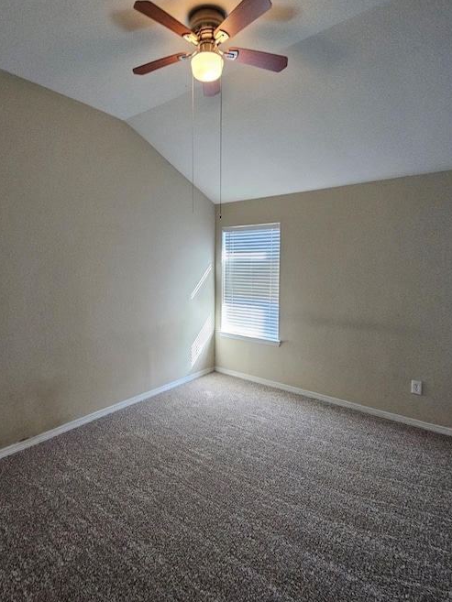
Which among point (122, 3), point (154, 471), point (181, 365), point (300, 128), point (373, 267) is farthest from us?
point (181, 365)

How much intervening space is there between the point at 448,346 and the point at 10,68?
14.0 feet

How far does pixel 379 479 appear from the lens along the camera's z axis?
2.48 meters

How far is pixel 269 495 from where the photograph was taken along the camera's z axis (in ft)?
7.38

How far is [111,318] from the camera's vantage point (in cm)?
324

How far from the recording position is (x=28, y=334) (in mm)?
2583

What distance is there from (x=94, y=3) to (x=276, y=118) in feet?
5.31

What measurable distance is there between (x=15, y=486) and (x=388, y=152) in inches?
154

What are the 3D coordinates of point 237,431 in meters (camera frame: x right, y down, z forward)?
(0.08, 1.18, 3.06)

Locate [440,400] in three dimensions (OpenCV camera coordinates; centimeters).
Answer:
(192, 89, 318)

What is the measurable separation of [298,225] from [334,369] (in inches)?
65.9

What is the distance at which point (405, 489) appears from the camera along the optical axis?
239cm

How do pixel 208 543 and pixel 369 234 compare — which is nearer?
pixel 208 543

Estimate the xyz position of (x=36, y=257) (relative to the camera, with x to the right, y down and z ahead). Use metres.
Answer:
(-1.60, -0.38, 2.58)

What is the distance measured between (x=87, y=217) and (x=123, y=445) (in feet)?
6.74

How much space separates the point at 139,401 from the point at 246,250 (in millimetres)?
2282

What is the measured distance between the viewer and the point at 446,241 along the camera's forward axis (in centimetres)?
303

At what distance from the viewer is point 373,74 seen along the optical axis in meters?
2.23

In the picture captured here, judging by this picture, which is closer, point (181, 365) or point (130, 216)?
point (130, 216)

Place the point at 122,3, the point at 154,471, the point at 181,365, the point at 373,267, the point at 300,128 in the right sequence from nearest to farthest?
the point at 122,3 → the point at 154,471 → the point at 300,128 → the point at 373,267 → the point at 181,365

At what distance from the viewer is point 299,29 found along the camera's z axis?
1977mm

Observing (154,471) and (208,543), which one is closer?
(208,543)

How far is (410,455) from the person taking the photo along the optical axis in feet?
9.21
